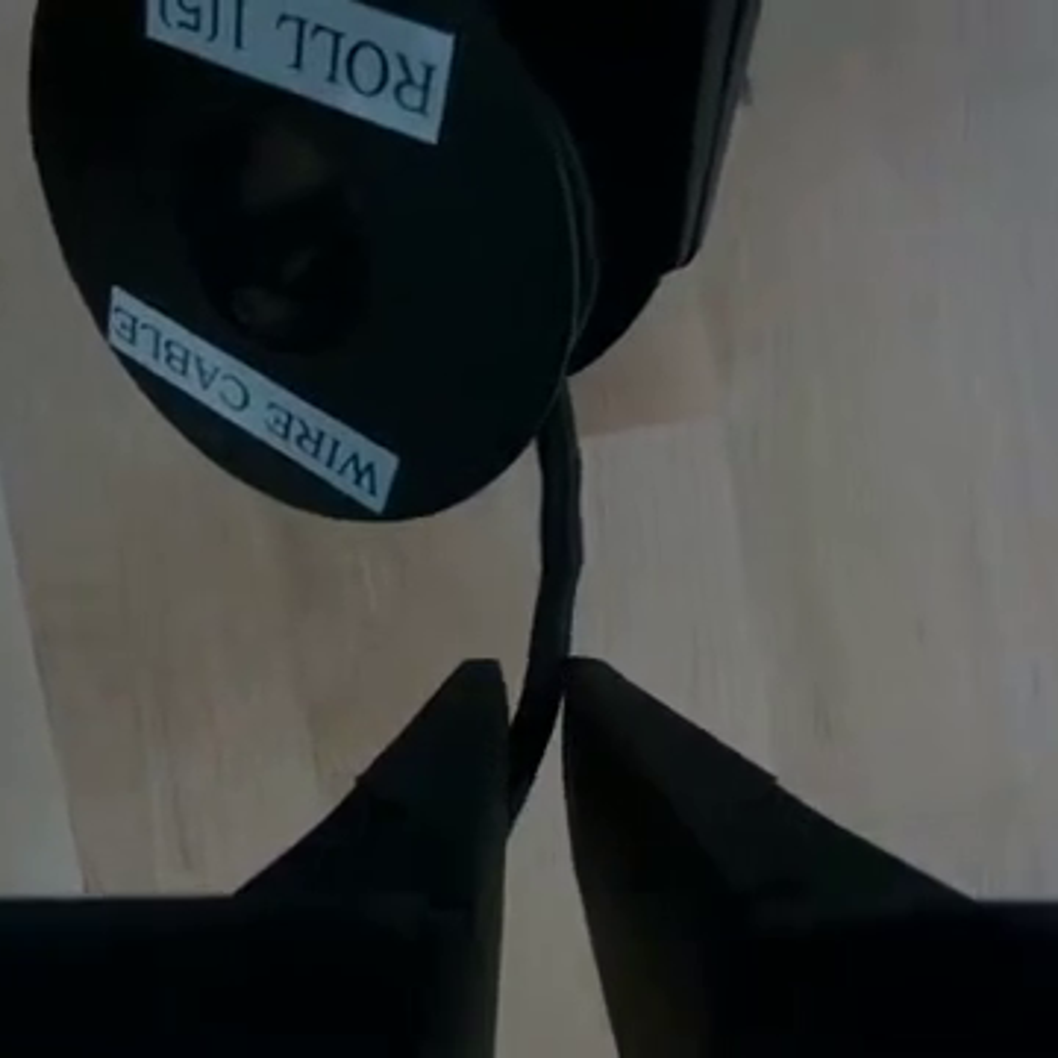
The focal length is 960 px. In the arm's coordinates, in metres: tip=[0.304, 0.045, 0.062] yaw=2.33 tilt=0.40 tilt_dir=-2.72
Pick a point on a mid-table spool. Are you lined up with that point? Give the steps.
Mid-table spool: at (304, 251)
Going straight down, the gripper lands at: (452, 640)
Error right in the image ≈ -0.027 m
Error up in the image ≈ 0.046 m
Image right, in the arm's axes = (cos(yaw), sin(yaw)) = (cos(2.33), sin(2.33)) = (-0.688, 0.725)
Image up, in the arm's axes = (-sin(yaw), cos(yaw)) = (-0.725, -0.688)
Move = error right × image right + error up × image up = -0.027 × (-0.688, 0.725) + 0.046 × (-0.725, -0.688) = (-0.015, -0.051) m
Target = tip + move = (0.304, 0.045) + (-0.015, -0.051) = (0.289, -0.006) m
Length of the move = √((-0.015)² + (-0.051)²) = 0.053 m
Lined up (within 0.02 m)? 0.053 ≥ 0.02, so no
